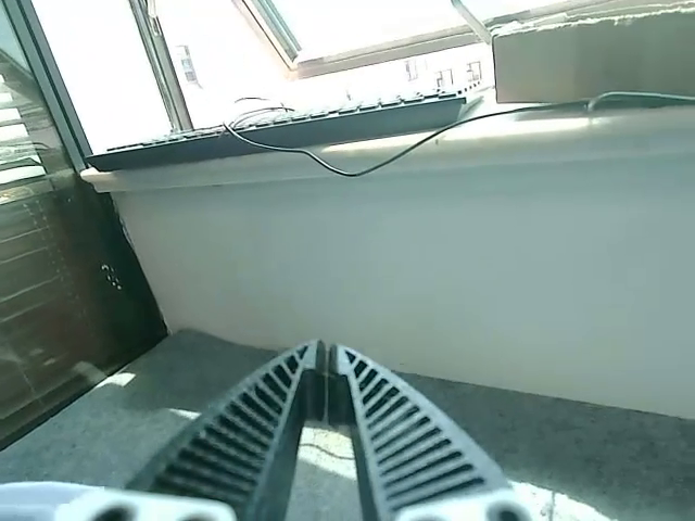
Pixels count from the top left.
(1) Do you think the keyboard at <283, 118> or pixel <223, 378> is closer to the camera? Reply in plain English.
Solution: It's the keyboard at <283, 118>.
(2) Give me the direct distance from the keyboard at <283, 118> to pixel <381, 270>. Reply in plain English.
Solution: 177 mm or so.
(3) Looking at this photo, would you say the pale wall at <434, 262> is nearer to the camera than the sill at <565, 130>? Yes or no?
Solution: No.
(4) Depth of pixel <212, 460> from the viewer? Reply in plain English.
Solution: Roughly 84 mm from the viewpoint.
(5) Distance from camera to pixel <381, 270>: does it exceed 400 mm? Yes or no?
Solution: Yes.
(6) Judge whether pixel <240, 264> lies more than 400 mm away from the camera. Yes or no?
Solution: Yes.
(7) How far is pixel <624, 24> from where the picture was taken? Reply in plain English.
Solution: It's roughly 305 mm from the lens.
(8) Compute the depth of pixel <168, 411> in camera coordinates. Reply in plain English.
Solution: 584 mm from the camera.
